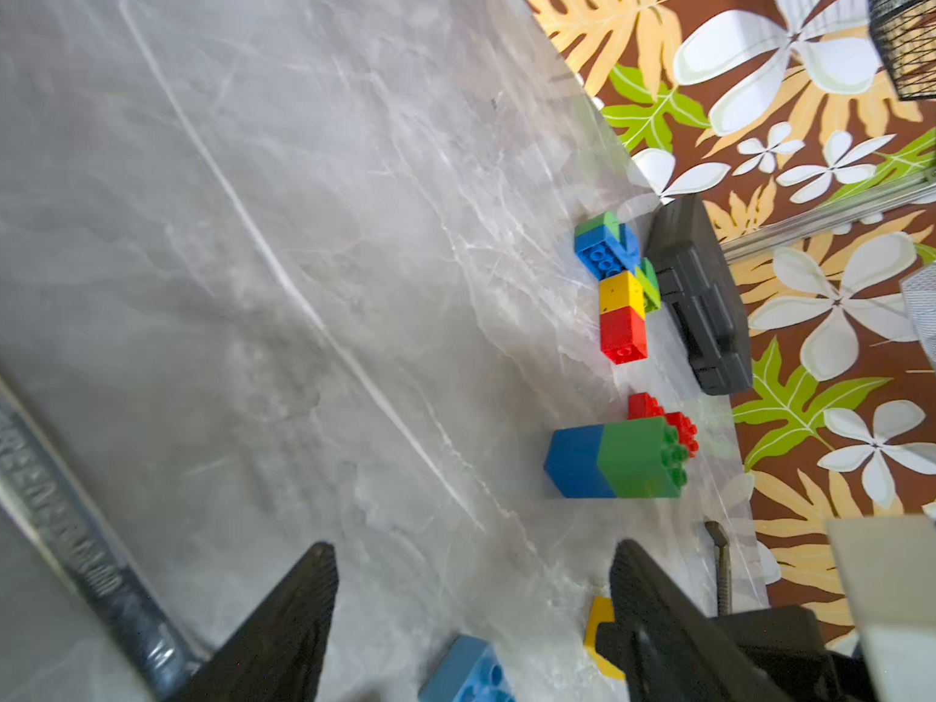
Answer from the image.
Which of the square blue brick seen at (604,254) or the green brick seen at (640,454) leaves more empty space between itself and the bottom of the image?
the square blue brick
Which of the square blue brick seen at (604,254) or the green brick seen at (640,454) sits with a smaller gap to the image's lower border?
the green brick
